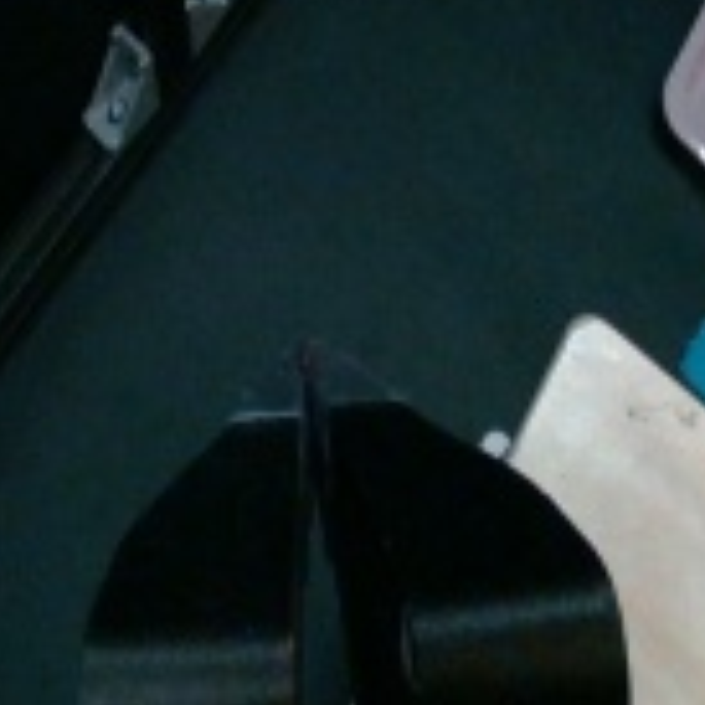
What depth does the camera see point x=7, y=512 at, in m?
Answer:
0.332 m
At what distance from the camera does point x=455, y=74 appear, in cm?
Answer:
40.1 cm
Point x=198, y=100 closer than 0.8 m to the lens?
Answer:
yes
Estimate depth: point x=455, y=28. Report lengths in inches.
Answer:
16.1 in
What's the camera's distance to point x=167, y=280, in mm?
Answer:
362 mm
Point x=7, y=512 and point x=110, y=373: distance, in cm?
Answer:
6.0 cm
